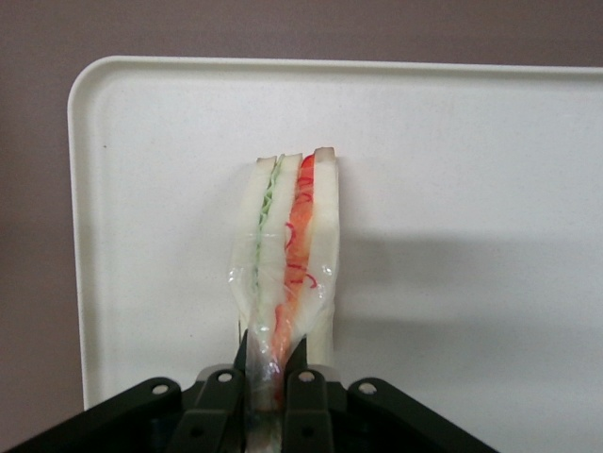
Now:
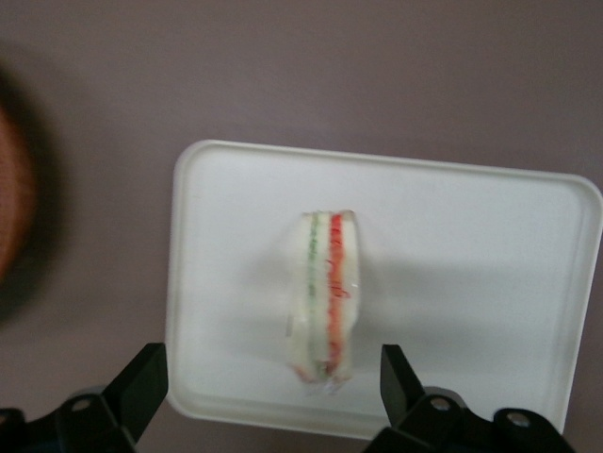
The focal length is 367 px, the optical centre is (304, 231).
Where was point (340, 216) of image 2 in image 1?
[313, 157]
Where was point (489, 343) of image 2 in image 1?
[545, 338]
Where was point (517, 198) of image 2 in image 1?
[587, 116]
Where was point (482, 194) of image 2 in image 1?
[530, 114]
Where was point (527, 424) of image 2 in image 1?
on the gripper
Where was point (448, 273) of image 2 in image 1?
[481, 238]
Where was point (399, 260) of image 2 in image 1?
[406, 223]
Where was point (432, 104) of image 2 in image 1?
out of view
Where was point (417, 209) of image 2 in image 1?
[430, 144]
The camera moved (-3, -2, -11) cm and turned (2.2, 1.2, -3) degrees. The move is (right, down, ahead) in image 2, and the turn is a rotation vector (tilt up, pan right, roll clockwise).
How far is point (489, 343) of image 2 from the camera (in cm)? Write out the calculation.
Same point in image 1: (545, 338)
Lens distortion: small
Corrected for the turn = (545, 338) rotated by (-2.2, -1.2, 3) degrees = (531, 364)
Parallax in x = 531 - 489 = 42 px
Pixels from centre = 531 - 304 = 227 px
Depth = (focal length * move right - pixels from centre * move ahead) / parallax = (367 * (-3) - 227 * (-11)) / 42 = (-1101 - (-2497)) / 42 = 1396 / 42 = 33.2 cm
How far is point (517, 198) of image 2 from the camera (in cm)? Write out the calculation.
Same point in image 1: (587, 116)
Lens distortion: small
Corrected for the turn = (587, 116) rotated by (-2.2, -1.2, 3) degrees = (577, 147)
Parallax in x = 577 - 517 = 60 px
Pixels from centre = 577 - 304 = 273 px
Depth = (focal length * move right - pixels from centre * move ahead) / parallax = (367 * (-3) - 273 * (-11)) / 60 = (-1101 - (-3003)) / 60 = 1902 / 60 = 31.7 cm
